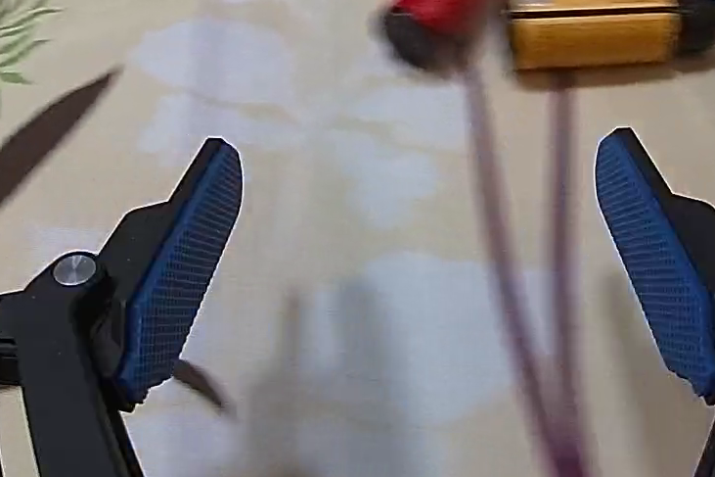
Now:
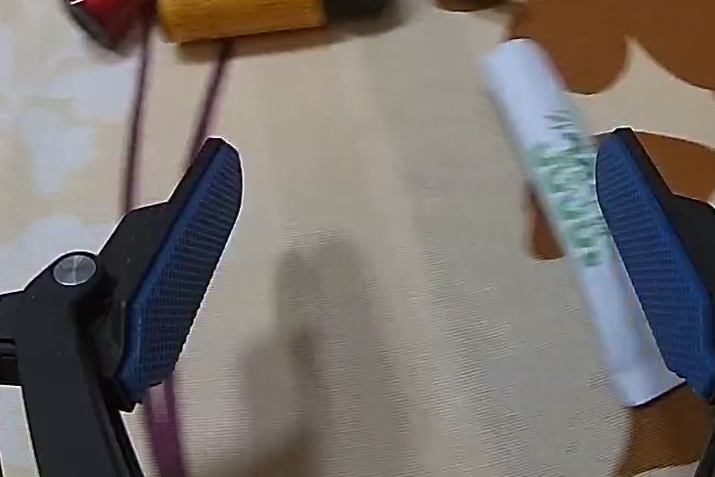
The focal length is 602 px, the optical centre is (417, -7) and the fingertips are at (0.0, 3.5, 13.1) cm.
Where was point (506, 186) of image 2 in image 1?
out of view
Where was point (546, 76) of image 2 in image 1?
out of view
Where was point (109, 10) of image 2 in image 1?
[448, 30]
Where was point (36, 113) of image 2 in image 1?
[343, 134]
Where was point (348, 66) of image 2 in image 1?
[688, 101]
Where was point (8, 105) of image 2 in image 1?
[298, 123]
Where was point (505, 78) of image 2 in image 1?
out of view
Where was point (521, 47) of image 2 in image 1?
out of view
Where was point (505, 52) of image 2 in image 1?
out of view
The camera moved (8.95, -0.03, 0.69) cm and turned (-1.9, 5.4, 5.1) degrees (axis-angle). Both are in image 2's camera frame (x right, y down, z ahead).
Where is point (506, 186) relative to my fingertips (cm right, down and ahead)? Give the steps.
Match in image 1: out of view, so can't triangulate
Estimated depth ~ 14.2 cm
Right of the camera ~ 2.2 cm
Down from the camera ~ 4.8 cm
From the fingertips = (right, down, depth) - fingertips = (2.2, 4.8, 14.2) - (0.0, 3.5, 13.1) = (2.2, 1.3, 1.1) cm
Between the fingers? maybe
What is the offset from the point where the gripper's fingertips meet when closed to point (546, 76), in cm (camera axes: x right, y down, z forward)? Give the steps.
Match in image 1: out of view, so can't triangulate
Estimated depth ~ 15.0 cm
Right of the camera = (x - centre x) * depth / focal length = (546 - 417) * 15.0 / 602 = 3.2 cm
Down from the camera = (y - centre y) * depth / focal length = (76 - (-7)) * 15.0 / 602 = 2.1 cm
From the fingertips = (right, down, depth) - fingertips = (3.2, 2.1, 15.0) - (0.0, 3.5, 13.1) = (3.2, -1.4, 1.9) cm
Between the fingers? no
